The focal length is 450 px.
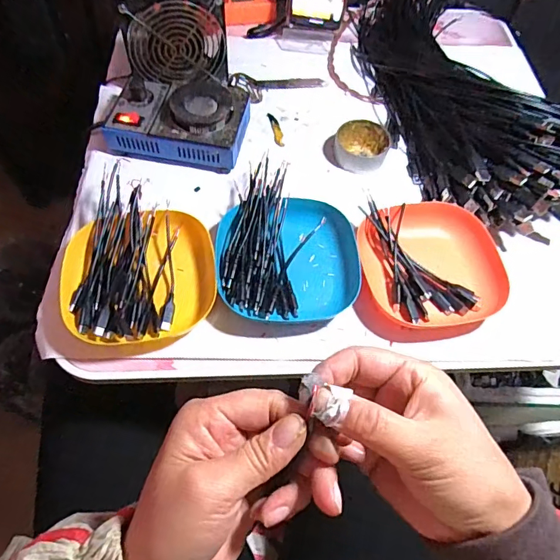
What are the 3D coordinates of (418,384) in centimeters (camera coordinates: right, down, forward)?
(7.5, 5.6, 24.1)

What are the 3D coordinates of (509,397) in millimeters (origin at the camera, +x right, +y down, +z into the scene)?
(356, 183, 691)

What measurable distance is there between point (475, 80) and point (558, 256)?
0.720 ft

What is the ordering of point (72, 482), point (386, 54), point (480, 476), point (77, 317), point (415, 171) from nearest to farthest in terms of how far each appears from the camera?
1. point (480, 476)
2. point (77, 317)
3. point (72, 482)
4. point (415, 171)
5. point (386, 54)

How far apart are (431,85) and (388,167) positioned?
10.9cm

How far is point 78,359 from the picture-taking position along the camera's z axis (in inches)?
15.94

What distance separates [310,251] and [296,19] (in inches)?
14.83

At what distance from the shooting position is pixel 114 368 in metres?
0.41

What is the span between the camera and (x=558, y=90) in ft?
2.77

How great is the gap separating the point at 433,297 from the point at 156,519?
0.33 m

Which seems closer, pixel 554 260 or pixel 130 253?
pixel 130 253

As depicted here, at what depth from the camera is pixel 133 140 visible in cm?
50.3

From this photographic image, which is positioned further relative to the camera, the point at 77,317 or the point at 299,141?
the point at 299,141

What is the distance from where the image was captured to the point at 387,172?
53.0 cm

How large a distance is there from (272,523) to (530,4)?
2.690 feet

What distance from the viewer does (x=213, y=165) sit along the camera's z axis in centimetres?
50.5

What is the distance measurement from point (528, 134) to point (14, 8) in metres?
0.73

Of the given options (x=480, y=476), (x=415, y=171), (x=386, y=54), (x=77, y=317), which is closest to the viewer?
(x=480, y=476)

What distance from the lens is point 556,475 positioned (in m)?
0.55

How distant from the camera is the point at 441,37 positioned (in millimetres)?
663

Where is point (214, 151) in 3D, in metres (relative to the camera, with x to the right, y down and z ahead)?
(-0.073, -0.143, 0.497)

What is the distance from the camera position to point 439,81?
1.727ft

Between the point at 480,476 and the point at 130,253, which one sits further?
the point at 130,253
